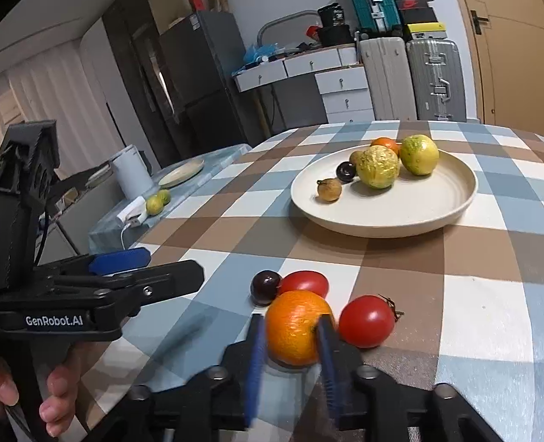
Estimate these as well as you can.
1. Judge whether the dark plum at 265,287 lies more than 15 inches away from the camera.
Nope
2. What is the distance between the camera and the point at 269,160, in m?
0.529 metres
